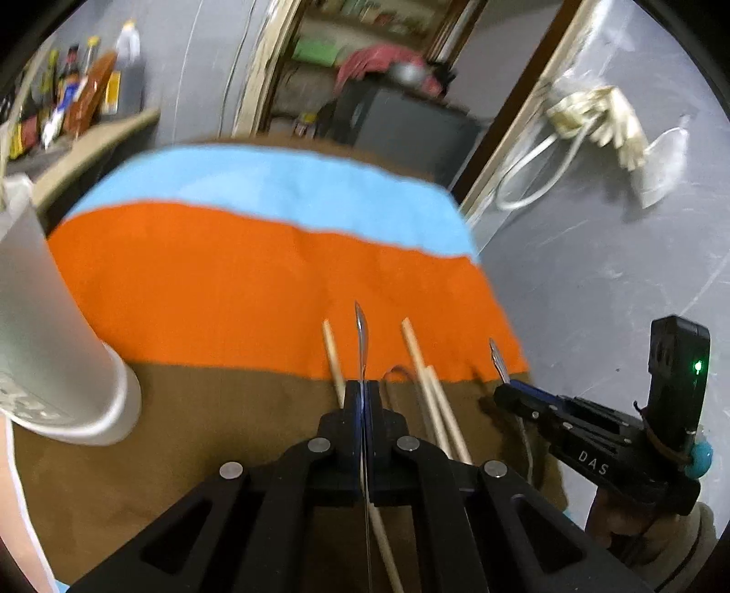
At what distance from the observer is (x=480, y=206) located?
2.603 feet

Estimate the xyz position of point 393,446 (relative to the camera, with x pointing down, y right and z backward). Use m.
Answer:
(0.039, 0.010, -0.079)

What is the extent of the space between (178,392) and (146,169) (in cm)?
26.6

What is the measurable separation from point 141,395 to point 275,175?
263 millimetres

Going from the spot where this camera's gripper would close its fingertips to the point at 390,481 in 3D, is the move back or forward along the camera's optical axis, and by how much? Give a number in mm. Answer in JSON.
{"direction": "back", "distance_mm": 63}

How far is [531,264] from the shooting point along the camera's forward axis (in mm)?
722

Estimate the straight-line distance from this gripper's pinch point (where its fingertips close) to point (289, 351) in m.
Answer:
0.07

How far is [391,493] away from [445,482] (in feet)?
0.05

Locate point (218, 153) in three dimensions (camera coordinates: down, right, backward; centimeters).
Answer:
(-20.3, -17.6, -27.3)

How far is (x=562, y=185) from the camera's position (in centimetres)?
58.8

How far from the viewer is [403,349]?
0.21m

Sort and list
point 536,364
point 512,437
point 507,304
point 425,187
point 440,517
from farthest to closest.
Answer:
point 507,304 > point 536,364 > point 425,187 > point 512,437 > point 440,517

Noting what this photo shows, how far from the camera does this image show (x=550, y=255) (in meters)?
0.66

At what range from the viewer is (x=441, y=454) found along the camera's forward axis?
0.07 meters

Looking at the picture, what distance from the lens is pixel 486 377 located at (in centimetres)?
22.8

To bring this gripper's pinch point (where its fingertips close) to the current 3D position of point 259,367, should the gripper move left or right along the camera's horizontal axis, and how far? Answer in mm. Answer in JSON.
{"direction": "left", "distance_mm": 61}

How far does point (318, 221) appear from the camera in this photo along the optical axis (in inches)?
10.51

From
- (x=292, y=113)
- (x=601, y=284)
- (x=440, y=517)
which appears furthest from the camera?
(x=292, y=113)

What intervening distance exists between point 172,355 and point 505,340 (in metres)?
0.30

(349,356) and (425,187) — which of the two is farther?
(425,187)

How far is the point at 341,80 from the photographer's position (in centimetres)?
120.5

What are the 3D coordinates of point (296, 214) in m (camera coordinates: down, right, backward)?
(-0.102, -0.064, -0.261)

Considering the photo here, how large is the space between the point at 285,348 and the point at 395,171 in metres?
0.34

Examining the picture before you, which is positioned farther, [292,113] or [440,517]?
[292,113]

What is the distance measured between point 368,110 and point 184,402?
1.04 m

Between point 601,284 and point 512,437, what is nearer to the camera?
point 512,437

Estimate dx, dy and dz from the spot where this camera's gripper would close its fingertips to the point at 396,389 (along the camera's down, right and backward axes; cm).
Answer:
(1.4, 2.4, -5.5)
